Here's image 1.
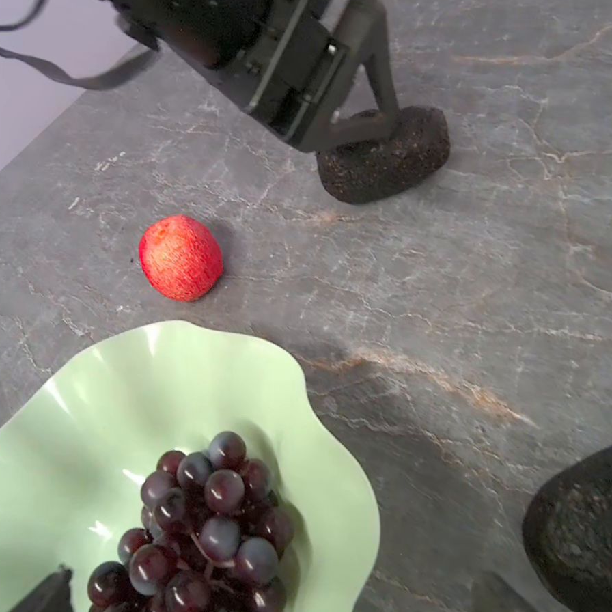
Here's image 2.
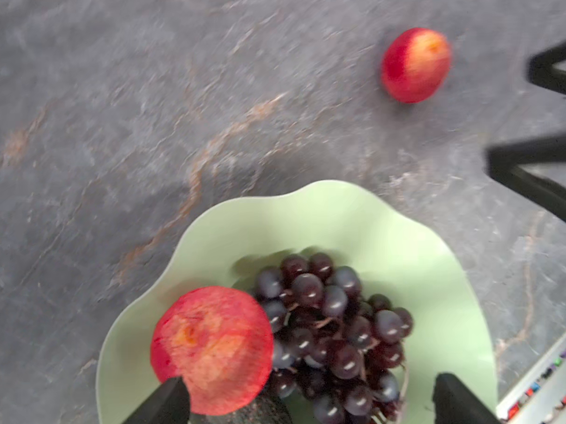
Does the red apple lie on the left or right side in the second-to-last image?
left
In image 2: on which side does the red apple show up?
right
